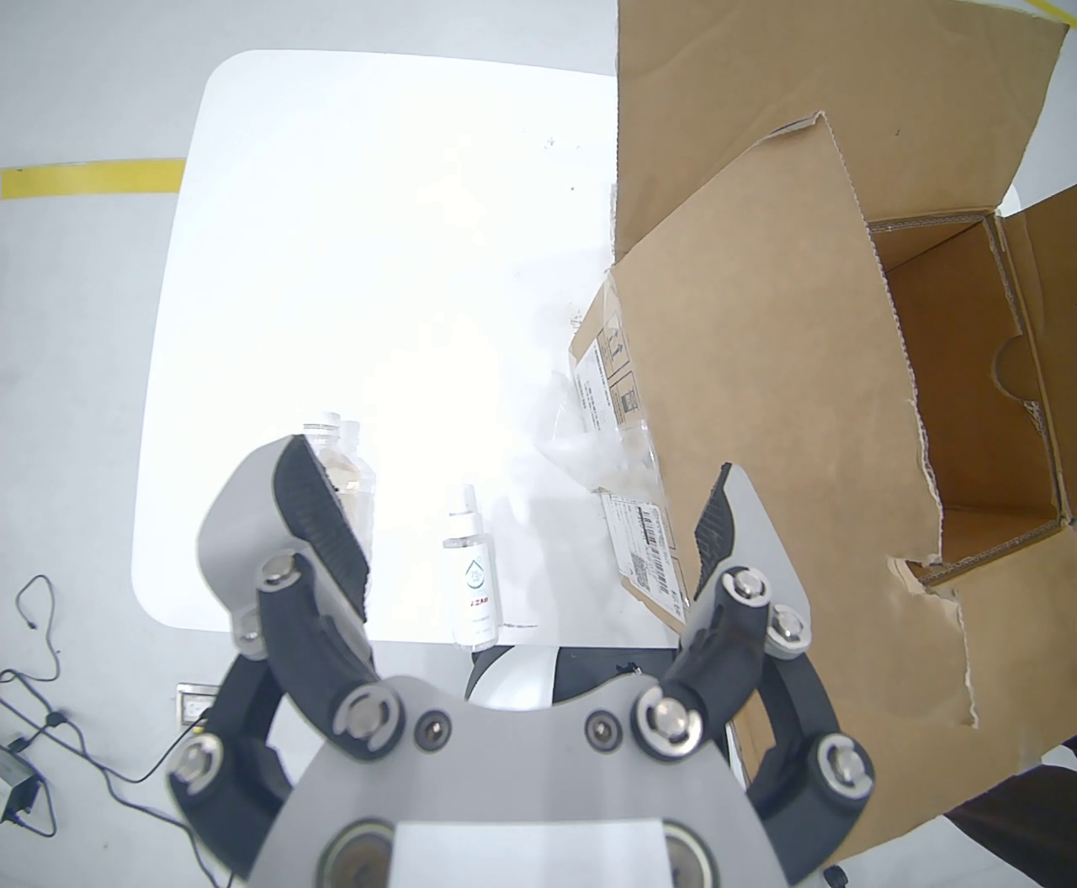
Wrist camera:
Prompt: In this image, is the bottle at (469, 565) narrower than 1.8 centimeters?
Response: No

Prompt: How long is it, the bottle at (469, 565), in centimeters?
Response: 14.0

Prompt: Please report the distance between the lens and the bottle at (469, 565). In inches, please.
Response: 13.3

